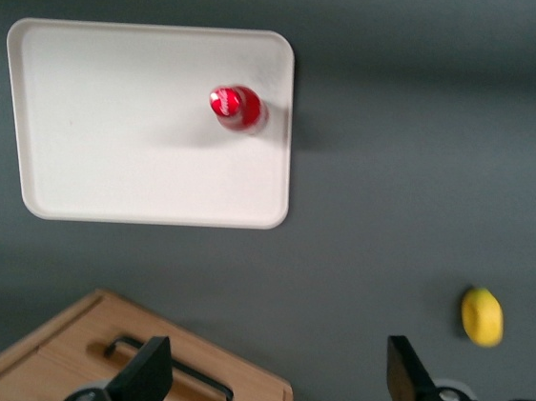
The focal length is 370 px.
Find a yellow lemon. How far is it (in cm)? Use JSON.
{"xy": [484, 315], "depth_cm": 52.8}
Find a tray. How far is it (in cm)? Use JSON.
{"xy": [133, 131], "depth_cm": 51.2}
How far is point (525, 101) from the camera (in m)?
0.515
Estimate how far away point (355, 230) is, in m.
0.548
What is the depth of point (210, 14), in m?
0.485
